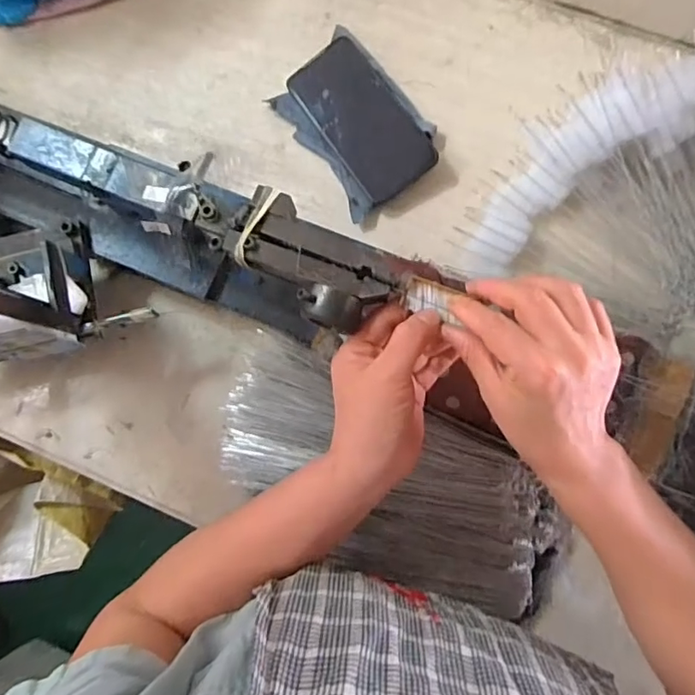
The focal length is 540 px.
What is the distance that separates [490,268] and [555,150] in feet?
0.394

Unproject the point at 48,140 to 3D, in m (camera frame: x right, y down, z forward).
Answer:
(-0.215, -0.148, 0.389)

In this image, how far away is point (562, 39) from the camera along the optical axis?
546 millimetres

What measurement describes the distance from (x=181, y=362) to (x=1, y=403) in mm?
188

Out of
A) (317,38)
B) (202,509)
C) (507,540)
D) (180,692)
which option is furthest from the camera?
(317,38)

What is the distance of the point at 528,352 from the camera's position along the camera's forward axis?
303 mm

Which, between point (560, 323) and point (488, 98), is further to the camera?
point (488, 98)

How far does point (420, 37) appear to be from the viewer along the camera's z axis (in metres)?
0.560

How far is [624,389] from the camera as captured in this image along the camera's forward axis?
0.436 metres

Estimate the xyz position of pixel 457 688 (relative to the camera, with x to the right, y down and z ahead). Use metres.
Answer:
(0.057, 0.177, 0.280)

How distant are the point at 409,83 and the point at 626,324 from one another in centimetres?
32.2

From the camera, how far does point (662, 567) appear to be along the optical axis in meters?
0.320

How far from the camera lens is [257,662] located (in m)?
0.260

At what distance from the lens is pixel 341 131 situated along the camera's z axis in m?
0.534

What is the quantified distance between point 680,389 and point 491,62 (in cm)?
36.4

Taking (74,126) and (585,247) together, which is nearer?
(585,247)

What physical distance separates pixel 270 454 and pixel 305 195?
10.10 inches

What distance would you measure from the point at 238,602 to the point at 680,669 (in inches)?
10.84

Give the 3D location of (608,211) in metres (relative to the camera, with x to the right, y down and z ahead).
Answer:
(0.245, -0.128, 0.510)

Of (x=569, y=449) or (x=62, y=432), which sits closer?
(x=569, y=449)

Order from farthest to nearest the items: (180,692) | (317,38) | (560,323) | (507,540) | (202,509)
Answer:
1. (317,38)
2. (202,509)
3. (507,540)
4. (560,323)
5. (180,692)

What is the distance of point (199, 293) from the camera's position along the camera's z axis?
478mm

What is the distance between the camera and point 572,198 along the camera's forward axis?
512mm
